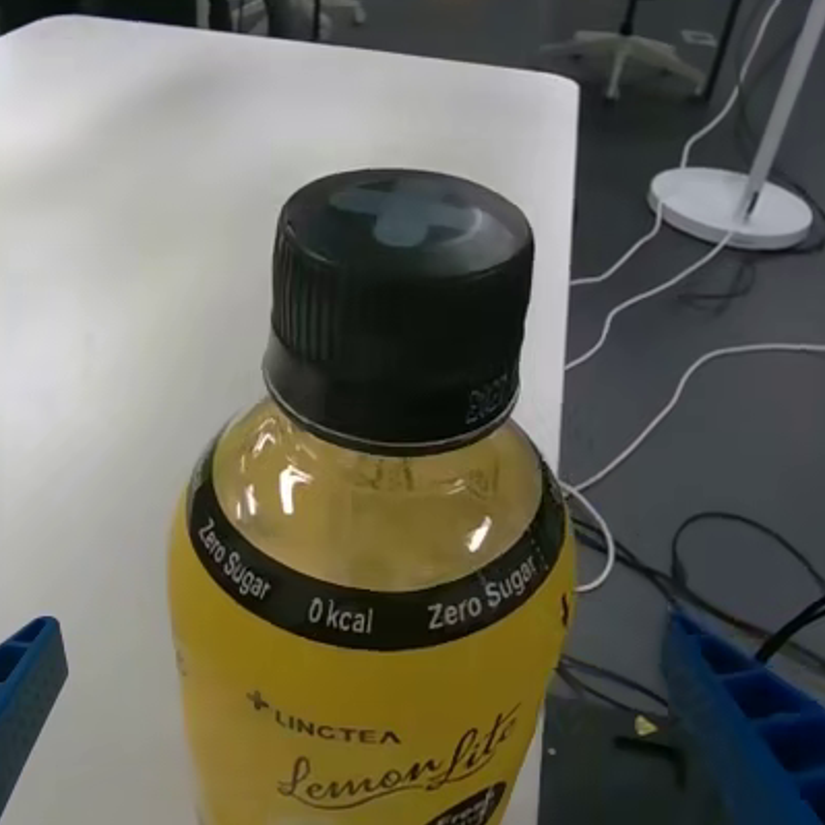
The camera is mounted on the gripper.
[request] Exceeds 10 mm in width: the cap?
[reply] Yes.
